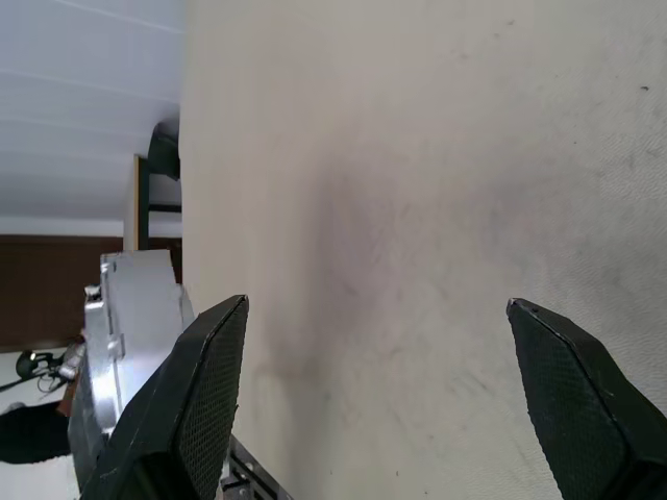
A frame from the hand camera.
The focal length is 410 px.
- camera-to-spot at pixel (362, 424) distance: 21 cm
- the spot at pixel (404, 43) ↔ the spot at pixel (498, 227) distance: 9 cm
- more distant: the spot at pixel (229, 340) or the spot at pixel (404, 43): the spot at pixel (404, 43)
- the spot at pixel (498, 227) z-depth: 14 cm
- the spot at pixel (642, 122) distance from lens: 10 cm
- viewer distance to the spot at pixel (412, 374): 18 cm
